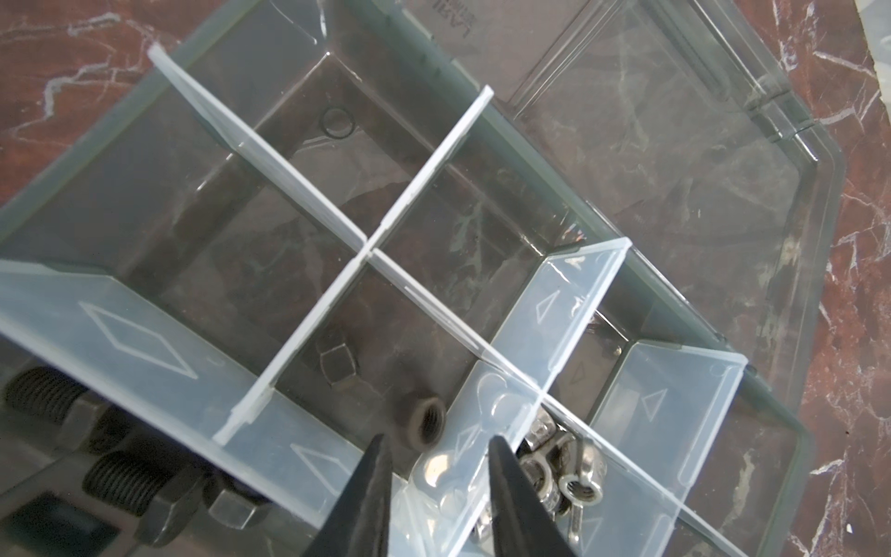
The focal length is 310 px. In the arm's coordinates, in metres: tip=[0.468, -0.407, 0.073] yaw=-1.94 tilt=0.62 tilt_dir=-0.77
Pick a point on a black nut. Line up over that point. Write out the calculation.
Black nut: pixel (428, 423)
Spot straight below the gripper: (409, 404)
Offset right in the picture ≈ 0.009 m
Offset up in the picture ≈ -0.008 m
Picture right, in the arm's axes = (cos(yaw), sin(yaw)) = (cos(-1.94), sin(-1.94)) = (-0.361, -0.933)
Picture up, in the arm's axes = (-sin(yaw), cos(yaw)) = (0.933, -0.361)
Move = offset right × picture right + offset up × picture up = 0.009 × (-0.361, -0.933) + (-0.008) × (0.933, -0.361) = (-0.011, -0.006) m
Goal = tip + move = (0.468, -0.407) + (-0.011, -0.006) = (0.457, -0.413) m
Distance to move = √((-0.011)² + (-0.006)²) = 0.013 m
Lined up before the move (within 0.02 m)? 0.013 < 0.02, so yes
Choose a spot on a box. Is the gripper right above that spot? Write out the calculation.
Box: pixel (676, 309)
Spot straight below the gripper: (409, 404)
Offset right in the picture ≈ 0.109 m
Offset up in the picture ≈ 0.041 m
Picture right, in the arm's axes = (cos(yaw), sin(yaw)) = (cos(-1.94), sin(-1.94)) = (-0.361, -0.933)
Picture up, in the arm's axes = (-sin(yaw), cos(yaw)) = (0.933, -0.361)
Move = offset right × picture right + offset up × picture up = 0.109 × (-0.361, -0.933) + 0.041 × (0.933, -0.361) = (-0.001, -0.116) m
Goal = tip + move = (0.468, -0.407) + (-0.001, -0.116) = (0.467, -0.523) m
Distance to move = √((-0.001)² + (-0.116)²) = 0.116 m
Lined up (within 0.02 m)? 0.116 ≥ 0.02, so no
